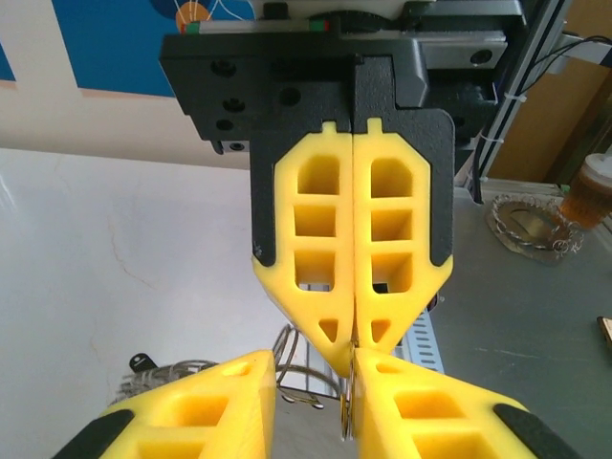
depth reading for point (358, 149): 4 inches
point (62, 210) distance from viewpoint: 25 inches
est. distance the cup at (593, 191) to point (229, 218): 26 inches
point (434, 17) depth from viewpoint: 4 inches
